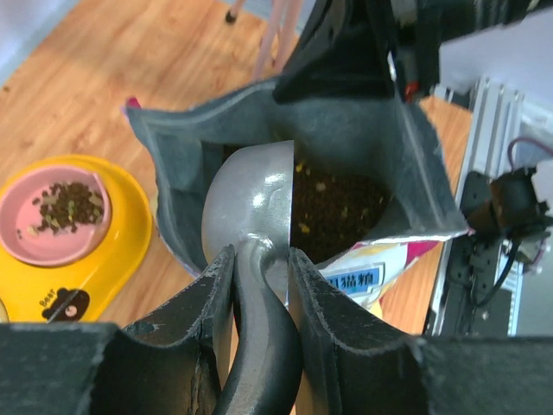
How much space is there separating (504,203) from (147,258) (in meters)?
0.47

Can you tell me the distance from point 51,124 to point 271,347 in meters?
0.57

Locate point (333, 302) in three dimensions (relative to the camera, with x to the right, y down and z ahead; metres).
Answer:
(0.014, 0.023, 0.092)

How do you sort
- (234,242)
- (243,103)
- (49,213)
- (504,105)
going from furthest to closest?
(504,105) > (49,213) > (243,103) > (234,242)

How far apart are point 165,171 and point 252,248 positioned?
139mm

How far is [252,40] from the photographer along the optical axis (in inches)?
25.80

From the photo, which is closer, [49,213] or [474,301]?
[49,213]

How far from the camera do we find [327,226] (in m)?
0.43

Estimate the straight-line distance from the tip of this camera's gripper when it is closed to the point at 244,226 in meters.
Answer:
0.01

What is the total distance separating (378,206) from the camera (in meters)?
0.42

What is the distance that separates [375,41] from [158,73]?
0.49 metres

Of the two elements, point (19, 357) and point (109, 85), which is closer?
point (19, 357)

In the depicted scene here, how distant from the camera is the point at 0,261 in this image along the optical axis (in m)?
0.42

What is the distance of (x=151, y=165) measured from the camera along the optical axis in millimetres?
538

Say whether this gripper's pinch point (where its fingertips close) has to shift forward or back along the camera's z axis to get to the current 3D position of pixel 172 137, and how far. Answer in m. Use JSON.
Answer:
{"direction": "forward", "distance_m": 0.109}

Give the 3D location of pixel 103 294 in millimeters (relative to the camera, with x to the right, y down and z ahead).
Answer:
(-213, 107, 451)

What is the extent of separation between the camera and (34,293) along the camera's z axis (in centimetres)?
41.1

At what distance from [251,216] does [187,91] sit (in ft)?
1.64

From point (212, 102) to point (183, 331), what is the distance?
216mm

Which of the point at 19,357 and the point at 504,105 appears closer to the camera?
the point at 19,357

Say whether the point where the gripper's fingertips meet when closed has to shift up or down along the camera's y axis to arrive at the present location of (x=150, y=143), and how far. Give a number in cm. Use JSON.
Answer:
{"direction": "up", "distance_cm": 6.1}

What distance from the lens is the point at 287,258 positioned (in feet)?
0.48

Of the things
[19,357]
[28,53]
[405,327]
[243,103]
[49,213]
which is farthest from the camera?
[28,53]

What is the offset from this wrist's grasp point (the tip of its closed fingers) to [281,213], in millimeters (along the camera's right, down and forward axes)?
(7, -17, 0)

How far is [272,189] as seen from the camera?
6.02 inches

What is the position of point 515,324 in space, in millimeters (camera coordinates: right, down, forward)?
(347, 170, 546)

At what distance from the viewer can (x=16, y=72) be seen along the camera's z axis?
21.77 inches
